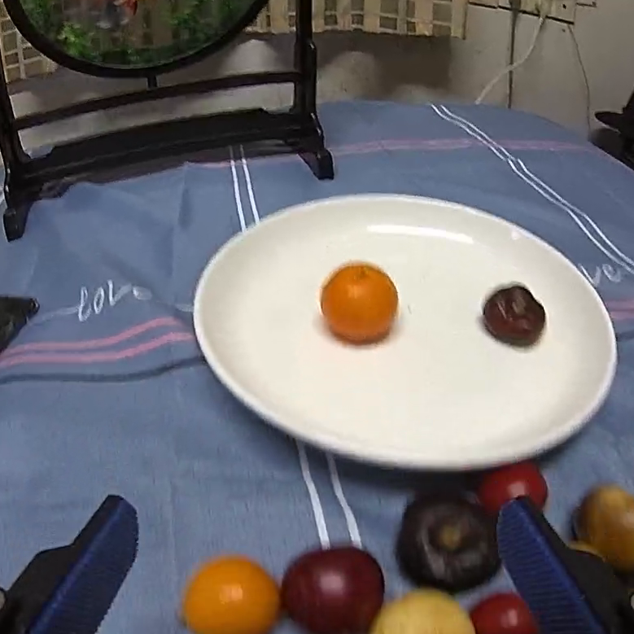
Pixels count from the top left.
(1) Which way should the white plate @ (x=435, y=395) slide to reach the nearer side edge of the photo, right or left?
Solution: Right.
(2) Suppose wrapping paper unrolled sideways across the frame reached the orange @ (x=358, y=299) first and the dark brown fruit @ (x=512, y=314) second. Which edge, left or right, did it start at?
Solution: Left.
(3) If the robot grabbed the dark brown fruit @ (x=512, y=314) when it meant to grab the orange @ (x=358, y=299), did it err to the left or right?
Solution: Right.
